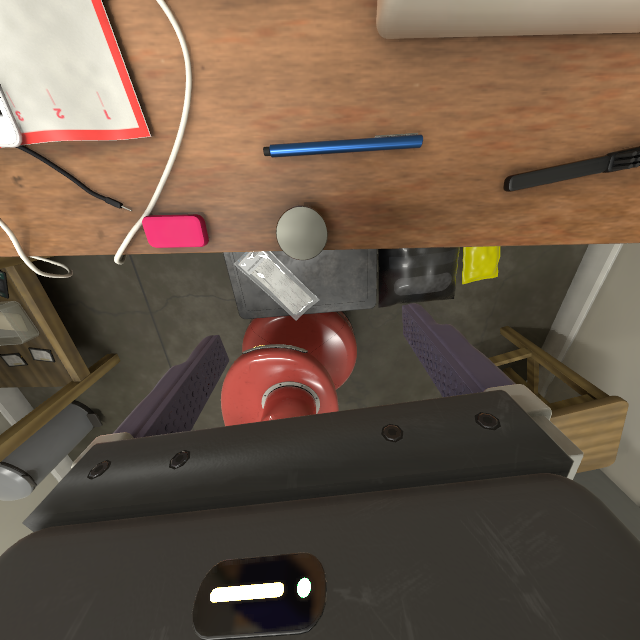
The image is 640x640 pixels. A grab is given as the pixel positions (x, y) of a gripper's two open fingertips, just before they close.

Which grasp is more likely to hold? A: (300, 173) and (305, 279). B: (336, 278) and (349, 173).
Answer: A

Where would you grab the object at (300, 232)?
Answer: [[267, 213], [336, 248]]

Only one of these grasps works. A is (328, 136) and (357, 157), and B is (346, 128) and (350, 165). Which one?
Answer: B

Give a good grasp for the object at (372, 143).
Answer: [[342, 166], [343, 125]]

